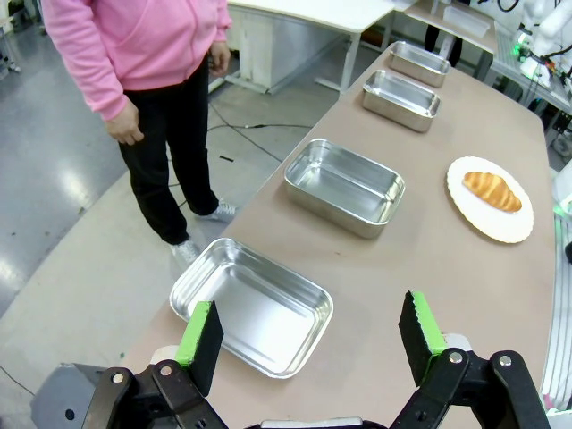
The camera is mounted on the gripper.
Operator: please estimate depth for pixel [502, 60]
Options: 1.32 metres | 0.91 metres
Robot: 1.32 metres
Operator: Depth comparison between pixel [301, 161] and pixel [283, 78]: which is farther?
Options: pixel [283, 78] | pixel [301, 161]
Robot: pixel [283, 78]
Operator: Could you estimate how far pixel [290, 299] is from the camera?
Options: 0.44 metres | 0.67 metres | 1.49 metres | 1.00 metres
Robot: 0.44 metres
Operator: Which is at less depth: pixel [494, 184] or pixel [533, 88]?
Options: pixel [494, 184] | pixel [533, 88]
Robot: pixel [494, 184]
Operator: How far away does pixel [346, 225] sit from the point where this was shot?
Options: 0.51 metres | 0.24 metres
Robot: 0.51 metres
Operator: how far between pixel [502, 60] and pixel [346, 225]
Options: 5.63 metres | 3.71 metres | 1.61 metres | 2.45 metres
Robot: 1.61 metres
